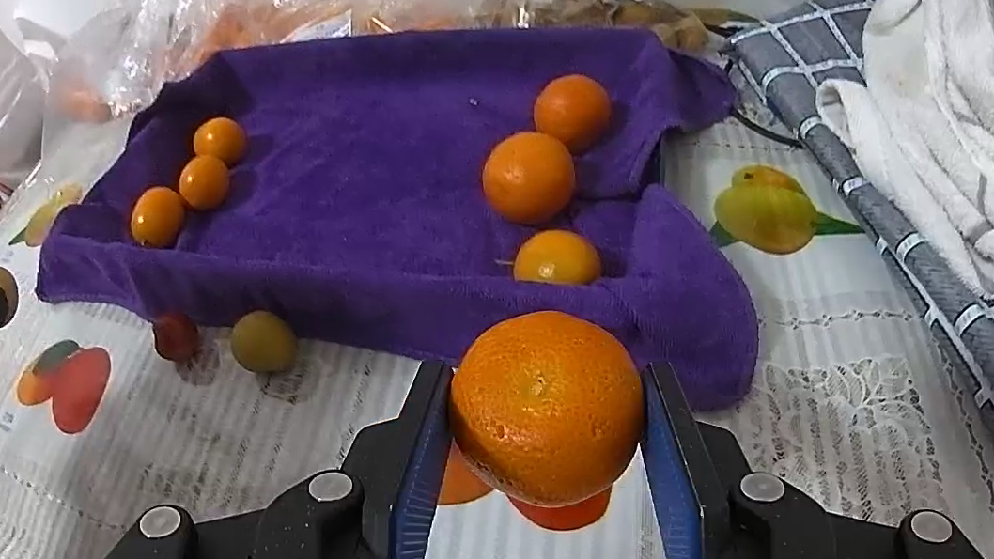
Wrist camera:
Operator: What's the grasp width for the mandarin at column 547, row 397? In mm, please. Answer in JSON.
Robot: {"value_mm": 37}
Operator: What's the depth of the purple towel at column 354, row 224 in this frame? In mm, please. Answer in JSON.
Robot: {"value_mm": 279}
